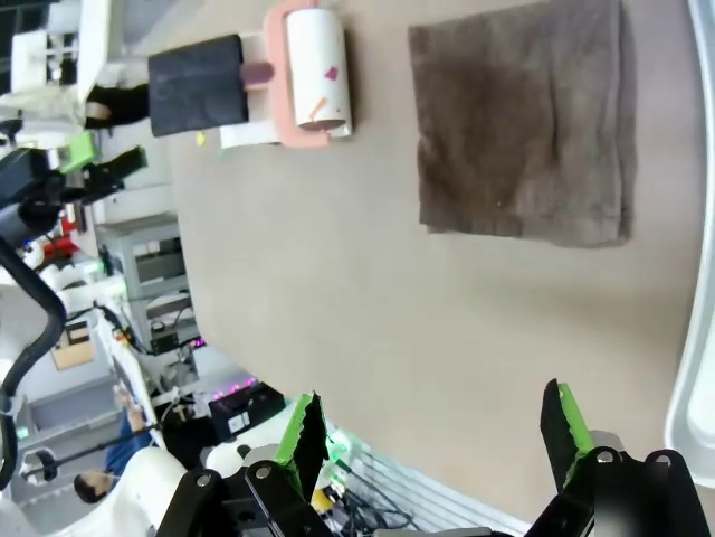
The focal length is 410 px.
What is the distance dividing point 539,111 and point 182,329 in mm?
2101

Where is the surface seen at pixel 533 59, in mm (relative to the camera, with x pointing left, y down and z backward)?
(-116, -140, -215)

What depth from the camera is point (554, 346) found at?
0.883ft

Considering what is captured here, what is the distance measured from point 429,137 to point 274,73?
143 mm

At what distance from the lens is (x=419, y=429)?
1.288ft

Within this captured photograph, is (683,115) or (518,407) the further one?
(518,407)

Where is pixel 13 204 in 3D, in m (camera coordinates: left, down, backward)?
(0.281, -0.064, -0.252)

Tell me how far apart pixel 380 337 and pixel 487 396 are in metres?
0.123

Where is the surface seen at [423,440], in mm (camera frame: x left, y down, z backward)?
(-75, 164, -392)

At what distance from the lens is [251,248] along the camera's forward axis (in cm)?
53.5

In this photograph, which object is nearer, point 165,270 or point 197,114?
point 197,114

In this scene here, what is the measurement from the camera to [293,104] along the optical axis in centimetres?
32.2

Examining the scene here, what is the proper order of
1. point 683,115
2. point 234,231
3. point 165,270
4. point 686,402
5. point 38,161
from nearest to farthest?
1. point 683,115
2. point 686,402
3. point 38,161
4. point 234,231
5. point 165,270

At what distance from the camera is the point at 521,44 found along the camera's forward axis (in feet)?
0.708

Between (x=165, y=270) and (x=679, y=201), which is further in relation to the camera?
(x=165, y=270)

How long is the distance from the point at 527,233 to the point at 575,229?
0.034 m

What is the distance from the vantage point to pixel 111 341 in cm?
229.9

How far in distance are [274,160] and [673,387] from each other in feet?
1.460

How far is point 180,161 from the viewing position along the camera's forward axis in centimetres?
64.3

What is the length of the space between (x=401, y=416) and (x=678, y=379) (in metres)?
0.279

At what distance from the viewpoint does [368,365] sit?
0.425 m

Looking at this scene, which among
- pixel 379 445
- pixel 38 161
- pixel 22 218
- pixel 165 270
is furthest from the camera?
pixel 165 270

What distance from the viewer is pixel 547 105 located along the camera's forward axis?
0.715 ft
